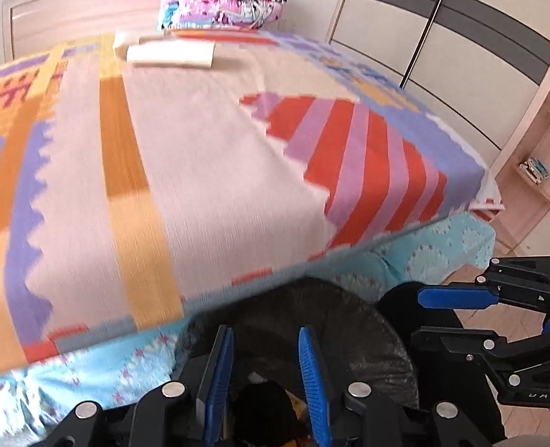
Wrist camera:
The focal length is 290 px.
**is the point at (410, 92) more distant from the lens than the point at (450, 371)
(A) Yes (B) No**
A

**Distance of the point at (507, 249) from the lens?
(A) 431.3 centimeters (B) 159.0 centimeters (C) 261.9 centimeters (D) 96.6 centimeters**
B

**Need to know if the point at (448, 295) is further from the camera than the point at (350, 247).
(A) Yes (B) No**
B

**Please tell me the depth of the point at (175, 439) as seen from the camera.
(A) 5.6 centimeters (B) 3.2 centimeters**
A

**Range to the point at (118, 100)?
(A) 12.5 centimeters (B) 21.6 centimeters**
B

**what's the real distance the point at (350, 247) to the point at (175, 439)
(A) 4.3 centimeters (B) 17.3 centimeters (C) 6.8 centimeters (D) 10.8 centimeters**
B

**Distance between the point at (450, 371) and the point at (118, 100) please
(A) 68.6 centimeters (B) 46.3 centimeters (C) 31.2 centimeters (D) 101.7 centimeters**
B

